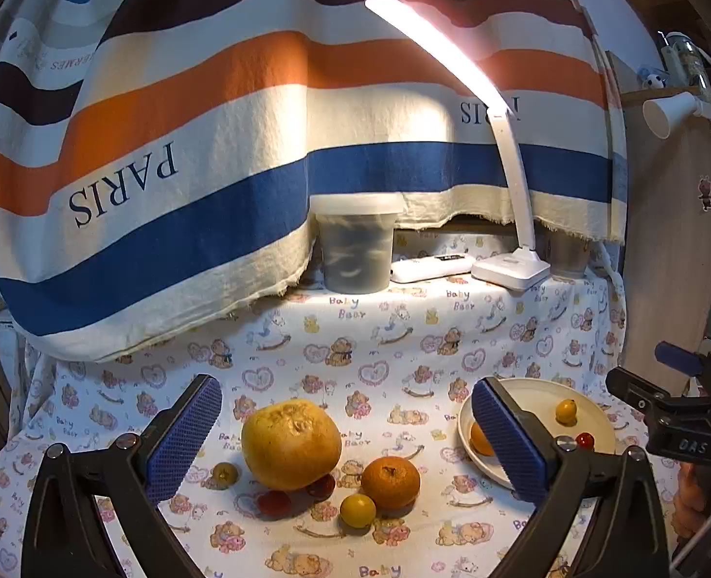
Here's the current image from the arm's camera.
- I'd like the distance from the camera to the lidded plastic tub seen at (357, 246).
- 30.7 cm
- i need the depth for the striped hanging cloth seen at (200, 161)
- 22.0 cm
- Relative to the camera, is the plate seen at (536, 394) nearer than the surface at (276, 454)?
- no
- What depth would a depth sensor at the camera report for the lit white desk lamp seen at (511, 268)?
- 34.8 cm
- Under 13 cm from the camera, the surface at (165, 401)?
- no
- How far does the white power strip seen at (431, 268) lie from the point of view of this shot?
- 37.0 cm
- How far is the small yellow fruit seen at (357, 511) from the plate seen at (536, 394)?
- 27.7 cm
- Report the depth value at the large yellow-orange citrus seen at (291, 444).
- 19.6 cm
